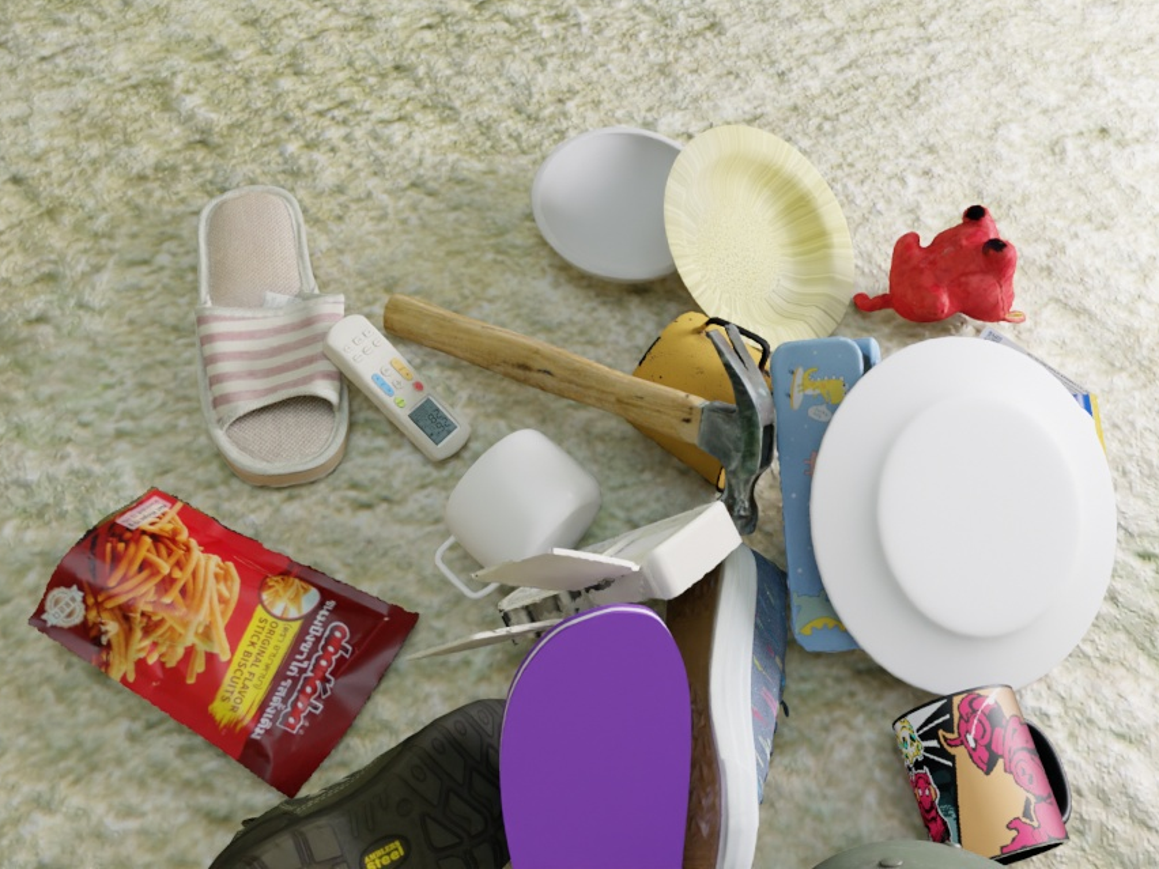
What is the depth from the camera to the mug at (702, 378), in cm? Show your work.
Opposite edges: (742, 327), (687, 467)
True size across the view ≈ 10.7 cm
Size in pixels = √((742 - 687)² + (467 - 327)²) = 150 px
Focal length ≈ 1250 px
Distance from the camera = focal length · true size / size in pixels = 1250 · 10.7 / 150 = 89.2 cm
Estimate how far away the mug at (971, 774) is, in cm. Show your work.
Opposite edges: (956, 692), (1014, 862)
True size across the view ≈ 11.5 cm
Size in pixels = √((1014 - 956)² + (862 - 692)²) = 180 px
Distance from the camera = focal length · true size / size in pixels = 1250 · 11.5 / 180 = 79.9 cm
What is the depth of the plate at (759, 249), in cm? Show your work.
Opposite edges: (769, 133), (770, 346)
True size across the view ≈ 16.7 cm
Size in pixels = √((770 - 769)² + (346 - 133)²) = 213 px
Distance from the camera = focal length · true size / size in pixels = 1250 · 16.7 / 213 = 98.0 cm
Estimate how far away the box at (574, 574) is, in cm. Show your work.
Opposite edges: (411, 654), (722, 561)
True size across the view ≈ 19.8 cm
Size in pixels = √((722 - 411)² + (654 - 561)²) = 325 px
Distance from the camera = focal length · true size / size in pixels = 1250 · 19.8 / 325 = 76.2 cm
